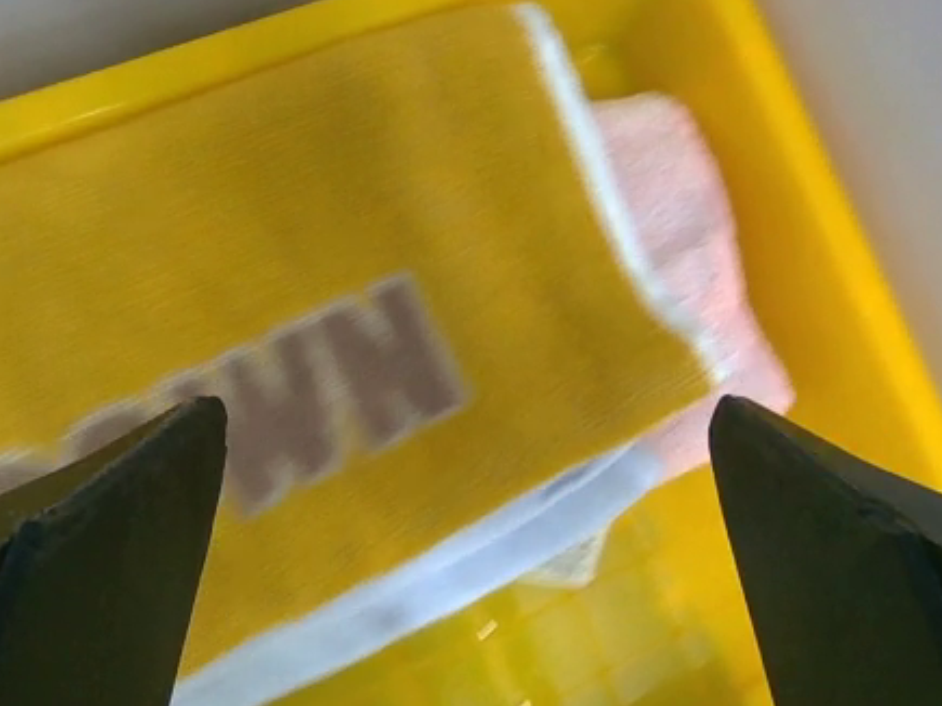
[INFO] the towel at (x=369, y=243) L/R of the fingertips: left
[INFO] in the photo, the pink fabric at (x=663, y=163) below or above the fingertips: above
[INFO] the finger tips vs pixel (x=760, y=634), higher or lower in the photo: higher
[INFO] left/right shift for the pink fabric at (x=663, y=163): 6cm right
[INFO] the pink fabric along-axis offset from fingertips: 11cm
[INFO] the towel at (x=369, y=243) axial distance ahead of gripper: 6cm
